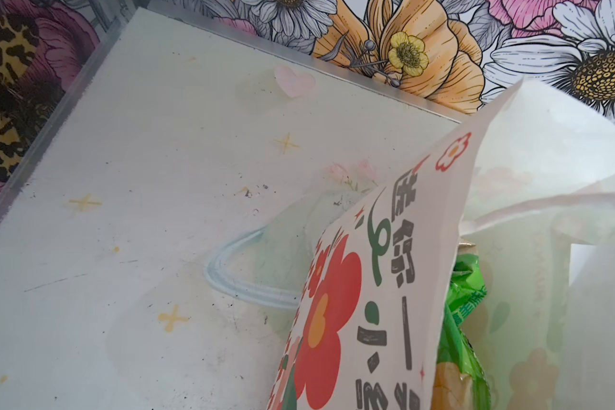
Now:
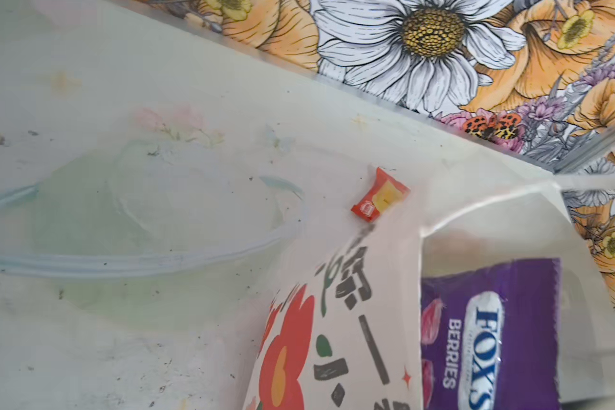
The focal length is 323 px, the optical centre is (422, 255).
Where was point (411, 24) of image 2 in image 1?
[586, 69]
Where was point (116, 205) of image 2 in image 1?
[307, 248]
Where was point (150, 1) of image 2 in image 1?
[350, 66]
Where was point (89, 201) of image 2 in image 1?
[291, 244]
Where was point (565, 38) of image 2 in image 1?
out of view
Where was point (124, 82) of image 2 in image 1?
[325, 140]
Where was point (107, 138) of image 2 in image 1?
[308, 190]
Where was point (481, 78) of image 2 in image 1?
out of view
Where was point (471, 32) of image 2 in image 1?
out of view
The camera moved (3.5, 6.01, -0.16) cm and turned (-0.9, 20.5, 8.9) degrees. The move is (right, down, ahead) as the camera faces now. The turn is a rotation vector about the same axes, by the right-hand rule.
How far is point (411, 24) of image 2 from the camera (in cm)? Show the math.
In image 1: (586, 69)
Lens distortion: small, but non-square pixels can throw off triangulation
Estimated depth ≈ 49.6 cm
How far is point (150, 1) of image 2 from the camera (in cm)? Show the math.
In image 1: (350, 66)
Lens distortion: small, but non-square pixels can throw off triangulation
Estimated depth ≈ 40.7 cm
